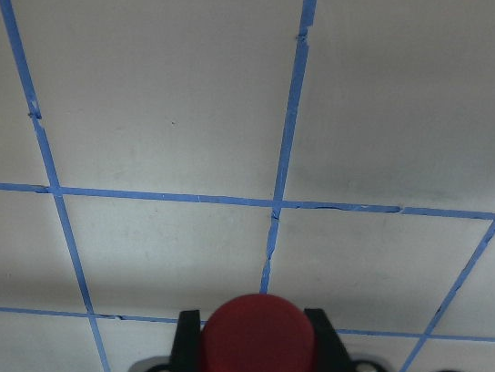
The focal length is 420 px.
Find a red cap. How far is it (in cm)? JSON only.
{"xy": [257, 337], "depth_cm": 12.9}
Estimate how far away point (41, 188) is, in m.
0.454
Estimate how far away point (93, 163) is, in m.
0.431
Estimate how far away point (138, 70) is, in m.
0.364
